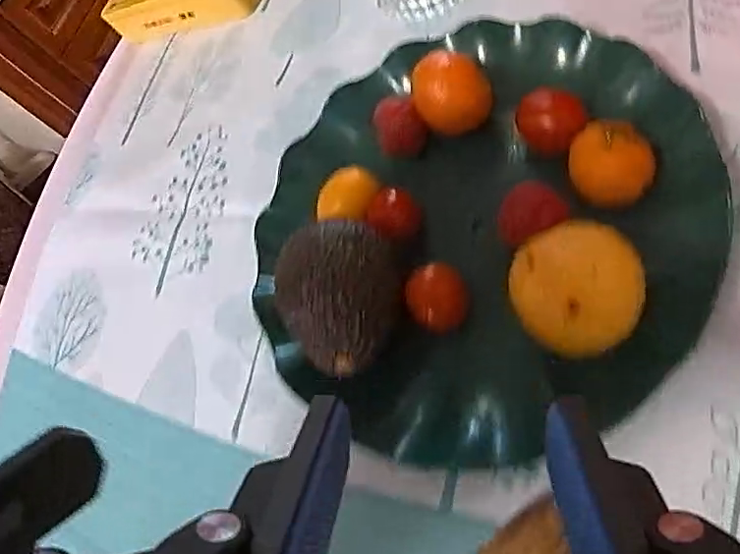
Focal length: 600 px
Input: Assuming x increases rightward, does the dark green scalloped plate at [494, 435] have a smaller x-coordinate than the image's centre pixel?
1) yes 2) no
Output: 2
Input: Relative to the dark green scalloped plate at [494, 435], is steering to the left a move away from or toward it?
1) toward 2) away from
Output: 2
